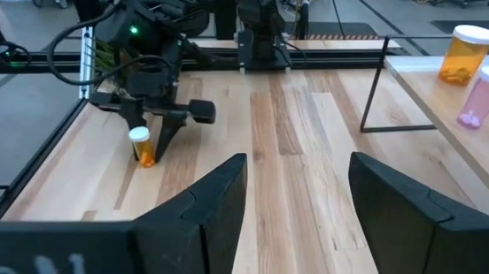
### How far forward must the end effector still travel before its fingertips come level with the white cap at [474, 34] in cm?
Roughly 25.7 cm.

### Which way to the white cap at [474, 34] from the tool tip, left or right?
Right.

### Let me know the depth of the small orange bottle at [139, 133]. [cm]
Roughly 40.2 cm.

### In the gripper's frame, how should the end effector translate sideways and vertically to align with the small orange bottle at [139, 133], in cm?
Left by 19.8 cm, down by 10.8 cm.

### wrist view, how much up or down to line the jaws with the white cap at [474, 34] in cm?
Up by 2.8 cm.

